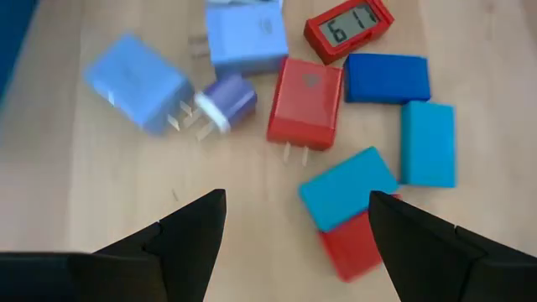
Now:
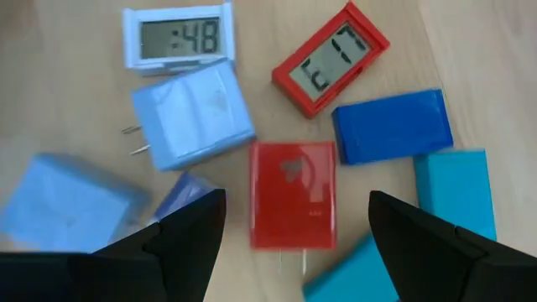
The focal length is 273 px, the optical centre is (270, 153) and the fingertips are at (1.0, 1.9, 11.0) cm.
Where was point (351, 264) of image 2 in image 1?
[342, 167]
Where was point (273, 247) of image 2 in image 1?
[283, 139]
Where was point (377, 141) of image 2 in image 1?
[375, 83]
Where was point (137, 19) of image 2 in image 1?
out of view
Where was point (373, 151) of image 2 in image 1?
[372, 90]
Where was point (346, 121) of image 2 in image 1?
[355, 66]
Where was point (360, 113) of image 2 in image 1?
[366, 62]
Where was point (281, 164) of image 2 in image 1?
[304, 75]
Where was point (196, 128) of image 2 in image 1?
[246, 42]
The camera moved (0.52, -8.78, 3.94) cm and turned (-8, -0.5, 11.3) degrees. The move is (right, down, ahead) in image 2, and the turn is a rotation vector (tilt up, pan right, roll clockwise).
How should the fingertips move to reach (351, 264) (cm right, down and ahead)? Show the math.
Same point in image 1: (342, 167)
Lens distortion: small
With the camera's turn undone = (342, 167) rotated by (8, 0.5, -11.3) degrees = (343, 114)
Disparity in y = 114 − 264 = -150 px
Pixels from centre = 114 − 153 = -39 px
Depth = (focal length × move down − pixels from centre × move ahead) / disparity = (273 × (-8.78) − (-39) × 3.94) / (-150) = (-2396.94 − (-153.66)) / (-150) = -2243.28 / (-150) = 15.0 cm
Right of the camera = (x − centre x) × depth / focal length = (351 − 270) × 15.0 / 273 = 4.5 cm
Down from the camera = (y − centre y) × depth / focal length = (264 − 153) × 15.0 / 273 = 6.1 cm
Offset = (right, down, depth) − fingertips = (4.5, 6.1, 15.0) − (1.0, 1.9, 11.0) = (3.5, 4.2, 4.0) cm
Would closing now pinch that exact spot? no
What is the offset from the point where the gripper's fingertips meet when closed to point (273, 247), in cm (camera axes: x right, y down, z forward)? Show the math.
Same point in image 1: (283, 139)
Lens distortion: small
With the camera's turn undone = (283, 139) rotated by (8, 0.5, -11.3) degrees = (279, 98)
Disparity in y = 98 − 247 = -149 px
Pixels from centre = 98 − 153 = -55 px
Depth = (focal length × move down − pixels from centre × move ahead) / disparity = (273 × (-8.78) − (-55) × 3.94) / (-149) = (-2396.94 − (-216.7)) / (-149) = -2180.24 / (-149) = 14.6 cm
Right of the camera = (x − centre x) × depth / focal length = (273 − 270) × 14.6 / 273 = 0.2 cm
Down from the camera = (y − centre y) × depth / focal length = (247 − 153) × 14.6 / 273 = 5.0 cm
Offset = (right, down, depth) − fingertips = (0.2, 5.0, 14.6) − (1.0, 1.9, 11.0) = (-0.8, 3.1, 3.6) cm
Would closing now pinch that exact spot? no
